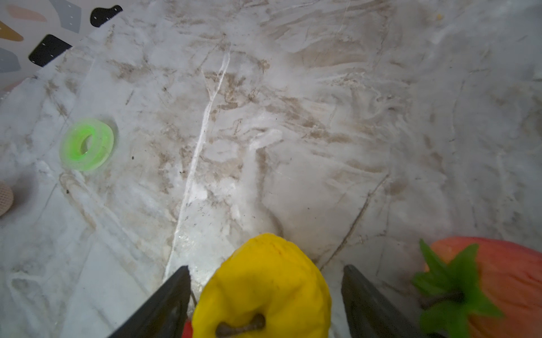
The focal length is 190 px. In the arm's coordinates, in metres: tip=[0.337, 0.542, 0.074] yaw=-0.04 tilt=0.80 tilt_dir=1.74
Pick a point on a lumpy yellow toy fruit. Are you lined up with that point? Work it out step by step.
Lumpy yellow toy fruit: pixel (264, 286)
Where the gripper would land if it went straight down: (264, 274)
Offset right in the picture ≈ 0.001 m
Offset up in the picture ≈ -0.003 m
Picture right, in the arm's axes = (cos(yaw), sin(yaw)) = (cos(-0.04), sin(-0.04)) = (0.999, -0.040)
Picture up, in the arm's axes = (-sin(yaw), cos(yaw)) = (0.040, 0.999)
Move = offset right × picture right + offset up × picture up = 0.001 × (0.999, -0.040) + (-0.003) × (0.040, 0.999) = (0.001, -0.003) m
New position = tip + move = (0.337, 0.542) + (0.001, -0.003) = (0.338, 0.539) m
Length of the move = √(0.001² + (-0.003)²) = 0.003 m
Lined up (within 0.02 m)? 0.003 < 0.02, so yes
